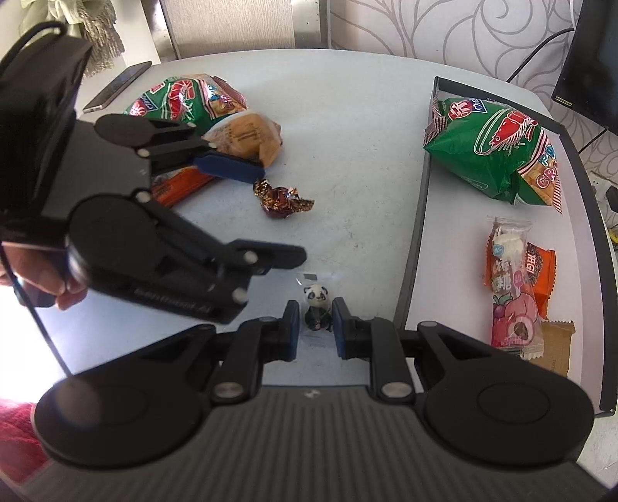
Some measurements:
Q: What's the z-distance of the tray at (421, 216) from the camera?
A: 0.169m
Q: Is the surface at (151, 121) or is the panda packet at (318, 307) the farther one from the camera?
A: The surface at (151, 121)
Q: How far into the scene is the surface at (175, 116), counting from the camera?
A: 0.228m
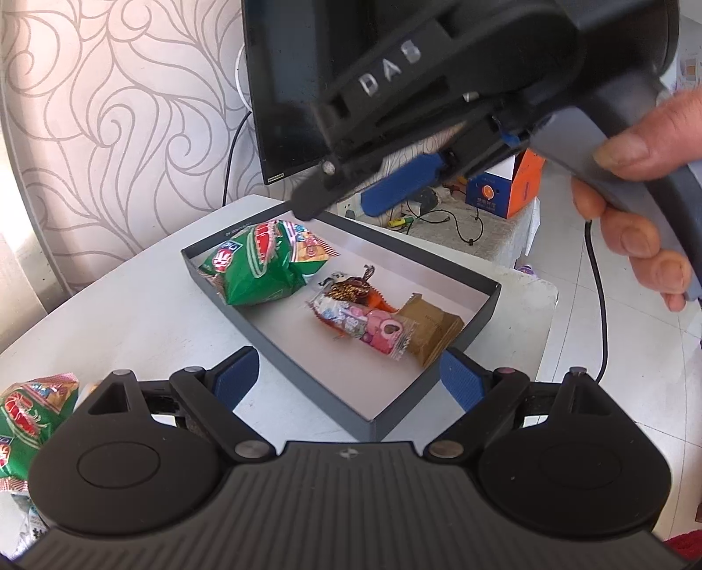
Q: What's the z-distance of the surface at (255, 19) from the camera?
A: 0.449m
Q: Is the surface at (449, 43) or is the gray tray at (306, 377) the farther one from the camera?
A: The gray tray at (306, 377)
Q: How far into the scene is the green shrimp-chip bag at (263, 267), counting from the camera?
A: 0.277m
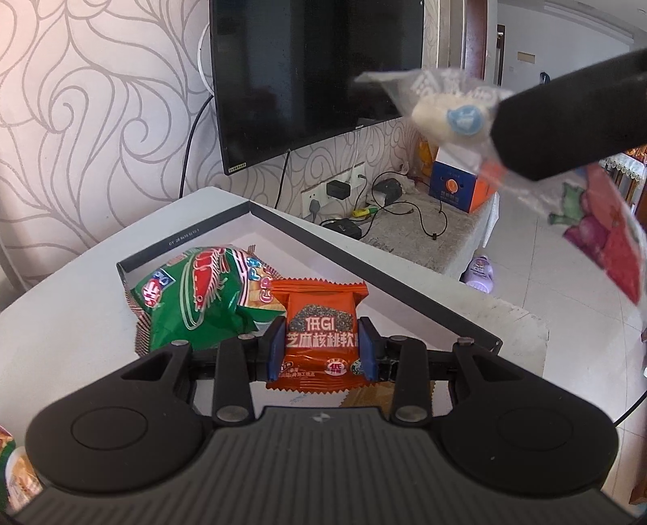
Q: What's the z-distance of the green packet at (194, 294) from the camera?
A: 0.182m
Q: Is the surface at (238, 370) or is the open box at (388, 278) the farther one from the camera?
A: The open box at (388, 278)
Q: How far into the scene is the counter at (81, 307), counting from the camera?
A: 0.256m
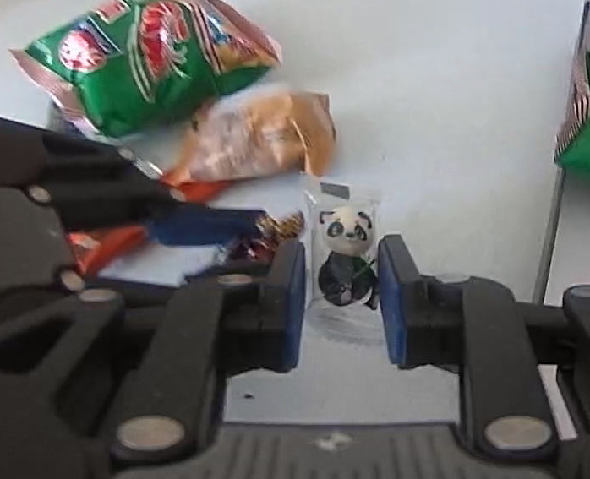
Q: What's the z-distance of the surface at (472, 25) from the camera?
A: 0.396m
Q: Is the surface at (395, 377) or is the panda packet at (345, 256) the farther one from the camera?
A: The surface at (395, 377)
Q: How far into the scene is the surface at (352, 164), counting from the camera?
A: 0.338m
